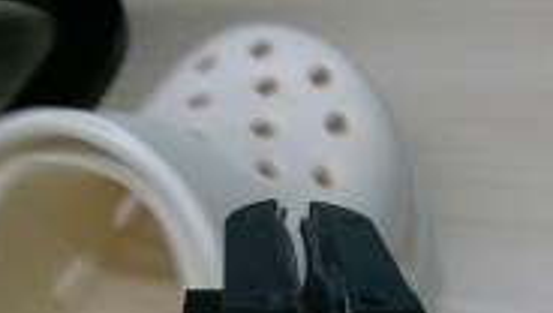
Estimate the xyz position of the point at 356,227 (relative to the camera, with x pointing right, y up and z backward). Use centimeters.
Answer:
(1.2, -1.1, -10.0)

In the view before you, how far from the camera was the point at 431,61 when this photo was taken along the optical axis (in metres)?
0.32

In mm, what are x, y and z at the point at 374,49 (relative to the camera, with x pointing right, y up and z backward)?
(47, 52, -330)

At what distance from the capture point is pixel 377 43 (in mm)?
334

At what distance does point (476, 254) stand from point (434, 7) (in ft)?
0.54

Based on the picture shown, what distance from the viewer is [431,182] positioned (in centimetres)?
25.8

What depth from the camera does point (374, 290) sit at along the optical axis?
0.262ft

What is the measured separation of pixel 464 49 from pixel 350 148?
16.3 centimetres

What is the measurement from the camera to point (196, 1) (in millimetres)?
391

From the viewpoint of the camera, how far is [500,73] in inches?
11.92

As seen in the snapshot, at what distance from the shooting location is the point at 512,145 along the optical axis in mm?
268

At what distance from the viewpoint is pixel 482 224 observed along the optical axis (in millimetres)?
239

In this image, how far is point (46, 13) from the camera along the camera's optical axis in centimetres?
40.1

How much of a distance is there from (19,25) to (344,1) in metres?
0.20

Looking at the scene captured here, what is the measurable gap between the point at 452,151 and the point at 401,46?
0.261 feet

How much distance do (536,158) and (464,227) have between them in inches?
1.86

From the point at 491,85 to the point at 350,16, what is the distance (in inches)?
3.58

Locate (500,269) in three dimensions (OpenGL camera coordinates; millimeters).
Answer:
(75, -38, -223)
